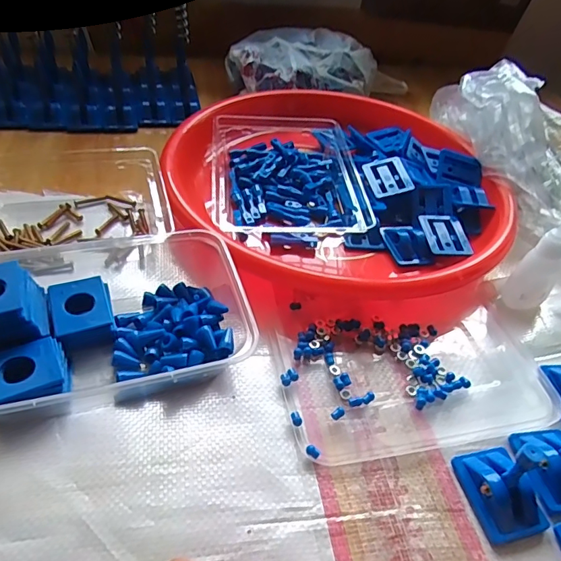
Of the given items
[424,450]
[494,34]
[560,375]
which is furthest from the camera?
[494,34]

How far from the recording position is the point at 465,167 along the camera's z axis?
1.445ft

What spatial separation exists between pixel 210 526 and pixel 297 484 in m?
0.048

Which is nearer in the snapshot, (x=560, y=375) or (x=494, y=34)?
(x=560, y=375)

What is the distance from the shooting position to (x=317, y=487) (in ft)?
0.804

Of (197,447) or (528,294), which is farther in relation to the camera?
(528,294)

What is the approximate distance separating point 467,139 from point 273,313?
288 millimetres

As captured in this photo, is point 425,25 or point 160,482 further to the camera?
point 425,25

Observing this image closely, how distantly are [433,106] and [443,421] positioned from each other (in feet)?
1.226

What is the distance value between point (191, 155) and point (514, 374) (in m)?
0.304

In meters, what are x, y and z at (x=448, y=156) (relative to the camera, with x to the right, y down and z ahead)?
(0.159, -0.117, 0.441)

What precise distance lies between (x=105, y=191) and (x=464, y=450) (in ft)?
1.130

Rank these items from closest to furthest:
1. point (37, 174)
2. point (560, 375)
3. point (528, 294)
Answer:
1. point (560, 375)
2. point (528, 294)
3. point (37, 174)

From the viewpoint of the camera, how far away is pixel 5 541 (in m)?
0.210

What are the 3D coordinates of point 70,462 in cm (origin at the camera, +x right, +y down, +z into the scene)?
(-10.8, 9.4, 24.1)

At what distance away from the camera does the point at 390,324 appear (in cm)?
32.3

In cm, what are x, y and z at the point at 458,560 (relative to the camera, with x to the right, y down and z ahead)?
(8.6, 13.6, 22.7)

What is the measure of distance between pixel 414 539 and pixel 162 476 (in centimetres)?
12.9

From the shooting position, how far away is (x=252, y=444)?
257mm

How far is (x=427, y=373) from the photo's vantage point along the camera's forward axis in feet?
0.959

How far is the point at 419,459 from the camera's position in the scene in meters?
0.261

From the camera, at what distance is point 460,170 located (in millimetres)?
439

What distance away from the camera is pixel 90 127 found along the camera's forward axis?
48.6cm
